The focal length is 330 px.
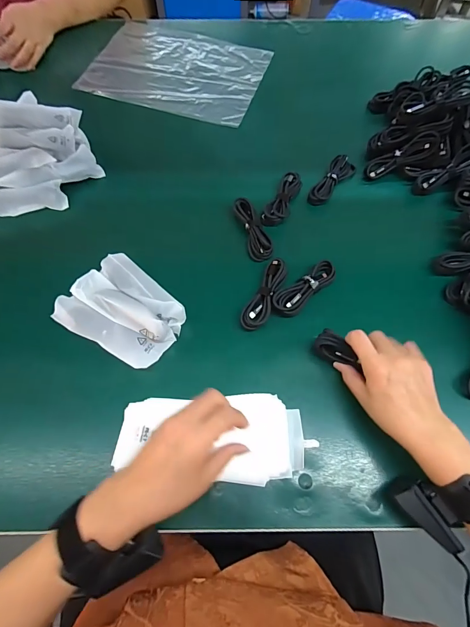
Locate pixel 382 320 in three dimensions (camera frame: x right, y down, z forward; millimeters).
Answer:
(233, 11, 519)

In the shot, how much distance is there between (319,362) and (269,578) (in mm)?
256

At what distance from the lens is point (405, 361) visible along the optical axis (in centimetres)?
35.1

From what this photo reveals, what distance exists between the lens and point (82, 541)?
10.27 inches

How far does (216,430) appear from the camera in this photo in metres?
0.306

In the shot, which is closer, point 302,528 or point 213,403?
point 213,403

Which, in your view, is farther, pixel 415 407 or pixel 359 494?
pixel 359 494

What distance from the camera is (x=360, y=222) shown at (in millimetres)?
552

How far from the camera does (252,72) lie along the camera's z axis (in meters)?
0.688

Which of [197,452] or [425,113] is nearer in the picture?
[197,452]

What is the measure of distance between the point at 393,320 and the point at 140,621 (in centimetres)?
47.0

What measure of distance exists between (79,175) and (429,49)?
83.39 inches

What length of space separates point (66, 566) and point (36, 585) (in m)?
0.022

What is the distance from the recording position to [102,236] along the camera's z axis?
1.849ft

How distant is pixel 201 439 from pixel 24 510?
0.234 meters

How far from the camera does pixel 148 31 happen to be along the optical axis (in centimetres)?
76.1

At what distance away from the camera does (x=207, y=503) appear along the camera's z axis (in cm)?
35.4

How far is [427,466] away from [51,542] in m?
0.345

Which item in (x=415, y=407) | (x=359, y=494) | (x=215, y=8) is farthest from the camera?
(x=215, y=8)

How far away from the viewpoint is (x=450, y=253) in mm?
479

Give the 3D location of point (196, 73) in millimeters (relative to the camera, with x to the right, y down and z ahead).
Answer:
(-80, -500, 686)

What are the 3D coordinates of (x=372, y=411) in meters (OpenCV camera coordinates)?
(0.148, 0.106, 0.356)

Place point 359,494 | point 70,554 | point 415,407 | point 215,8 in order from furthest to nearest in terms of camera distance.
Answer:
1. point 215,8
2. point 359,494
3. point 415,407
4. point 70,554
